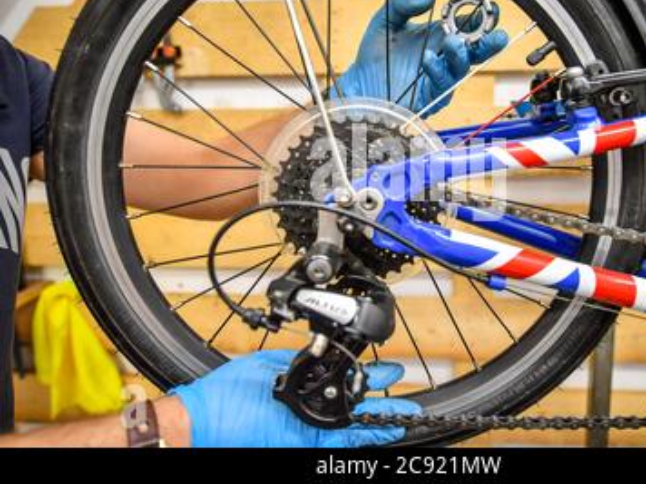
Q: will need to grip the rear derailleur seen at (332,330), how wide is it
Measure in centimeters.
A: Somewhere near 9.0 cm.
